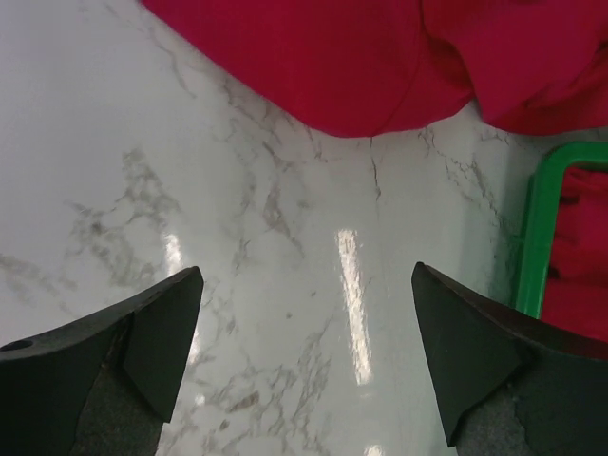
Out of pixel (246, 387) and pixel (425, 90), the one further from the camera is pixel (246, 387).
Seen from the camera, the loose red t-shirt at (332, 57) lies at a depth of 8.3 inches.
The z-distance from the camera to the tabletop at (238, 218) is 9.6 inches.
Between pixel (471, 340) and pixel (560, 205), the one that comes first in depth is pixel (471, 340).
